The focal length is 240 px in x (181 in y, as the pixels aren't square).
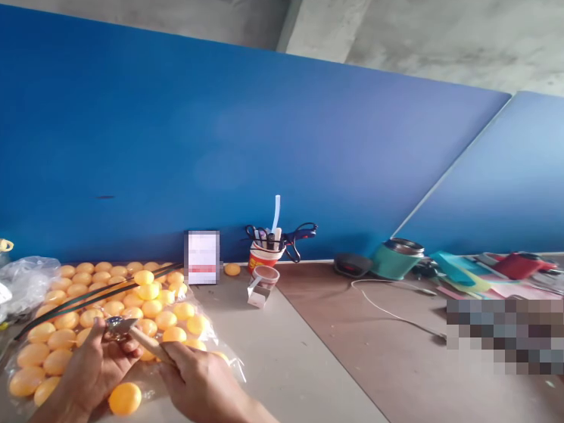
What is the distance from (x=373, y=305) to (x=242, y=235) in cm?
35.8

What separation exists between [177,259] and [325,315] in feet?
1.158

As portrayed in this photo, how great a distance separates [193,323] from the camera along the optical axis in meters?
0.400

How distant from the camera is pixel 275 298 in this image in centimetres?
58.0

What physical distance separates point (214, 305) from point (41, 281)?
1.160 ft

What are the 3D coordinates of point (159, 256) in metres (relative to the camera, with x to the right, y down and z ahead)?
(-0.284, 0.146, 0.521)

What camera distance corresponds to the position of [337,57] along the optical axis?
221.2 cm

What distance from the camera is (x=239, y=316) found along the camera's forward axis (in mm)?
488

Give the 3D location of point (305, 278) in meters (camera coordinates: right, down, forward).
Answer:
(0.053, 0.234, 0.702)

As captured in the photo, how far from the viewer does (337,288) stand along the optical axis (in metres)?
0.707

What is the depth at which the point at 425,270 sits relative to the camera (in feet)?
3.067

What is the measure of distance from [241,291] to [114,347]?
311 mm

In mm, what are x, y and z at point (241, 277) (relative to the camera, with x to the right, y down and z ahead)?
(-98, 221, 613)

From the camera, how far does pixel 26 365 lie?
221mm

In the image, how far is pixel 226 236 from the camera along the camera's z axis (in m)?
0.578

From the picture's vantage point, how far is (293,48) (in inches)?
78.05

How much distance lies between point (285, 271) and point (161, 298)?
1.186 ft

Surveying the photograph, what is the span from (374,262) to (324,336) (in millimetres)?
356
